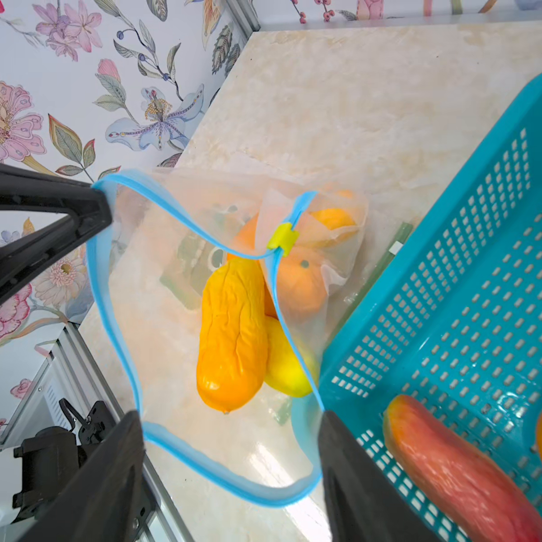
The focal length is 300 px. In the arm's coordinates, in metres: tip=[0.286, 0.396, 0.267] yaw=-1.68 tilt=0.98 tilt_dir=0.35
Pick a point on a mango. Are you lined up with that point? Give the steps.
Mango: pixel (230, 336)
Spot straight below the gripper: (378, 404)
Offset right in the picture ≈ -0.073 m
Offset up in the picture ≈ 0.046 m
Picture right, in the arm's axes = (cos(yaw), sin(yaw)) = (cos(-1.68), sin(-1.68)) = (-0.109, -0.994)
Picture up, in the arm's axes = (-sin(yaw), cos(yaw)) = (0.994, -0.109)
Move = offset right × picture right + offset up × picture up = -0.073 × (-0.109, -0.994) + 0.046 × (0.994, -0.109) = (0.054, 0.068) m
Goal = tip + move = (0.286, 0.396) + (0.054, 0.068) = (0.340, 0.464) m
Distance to move = √(0.054² + 0.068²) = 0.087 m
Lined up (within 0.02 m)? 0.087 ≥ 0.02, so no
